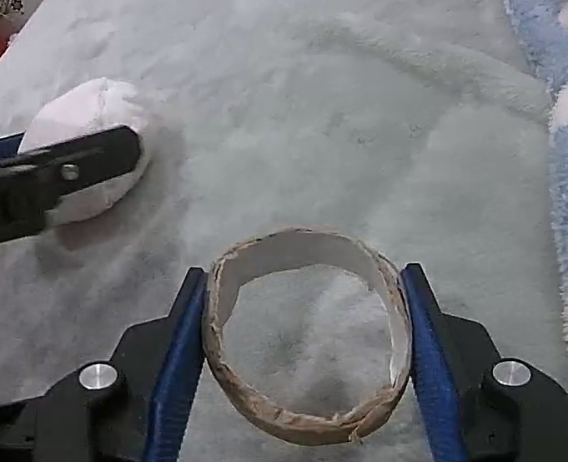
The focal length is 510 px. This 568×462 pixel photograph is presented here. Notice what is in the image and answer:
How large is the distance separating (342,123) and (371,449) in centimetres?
13.3

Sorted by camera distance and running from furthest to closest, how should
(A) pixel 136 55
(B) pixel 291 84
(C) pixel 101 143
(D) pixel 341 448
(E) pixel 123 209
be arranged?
(A) pixel 136 55
(B) pixel 291 84
(E) pixel 123 209
(C) pixel 101 143
(D) pixel 341 448

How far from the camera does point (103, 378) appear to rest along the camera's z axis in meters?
0.080

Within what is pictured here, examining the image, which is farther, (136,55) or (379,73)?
(136,55)

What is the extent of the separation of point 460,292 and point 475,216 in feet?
0.096

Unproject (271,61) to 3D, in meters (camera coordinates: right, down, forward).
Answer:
(-0.007, -0.088, 0.259)

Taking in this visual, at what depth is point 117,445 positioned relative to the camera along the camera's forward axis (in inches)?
2.73

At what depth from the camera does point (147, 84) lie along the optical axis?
28.4 cm

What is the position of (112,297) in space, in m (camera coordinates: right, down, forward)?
(-0.063, 0.026, 0.182)

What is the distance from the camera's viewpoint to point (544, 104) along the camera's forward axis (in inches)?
6.87

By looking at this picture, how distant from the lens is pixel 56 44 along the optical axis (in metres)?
0.391

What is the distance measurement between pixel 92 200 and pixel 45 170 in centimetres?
5.0

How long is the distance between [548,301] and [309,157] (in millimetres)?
109

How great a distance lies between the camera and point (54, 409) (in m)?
0.071

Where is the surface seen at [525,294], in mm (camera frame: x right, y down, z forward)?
(66, 20, 132)

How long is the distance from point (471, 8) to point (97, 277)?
0.728 ft

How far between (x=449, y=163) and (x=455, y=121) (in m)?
0.023

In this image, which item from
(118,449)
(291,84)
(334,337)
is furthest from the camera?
(291,84)

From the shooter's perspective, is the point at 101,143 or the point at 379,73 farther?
the point at 379,73

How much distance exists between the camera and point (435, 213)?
0.535 feet

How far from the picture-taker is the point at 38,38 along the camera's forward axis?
1.393 ft

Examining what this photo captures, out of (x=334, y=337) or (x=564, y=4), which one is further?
(x=564, y=4)

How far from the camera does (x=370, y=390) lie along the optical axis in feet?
0.433
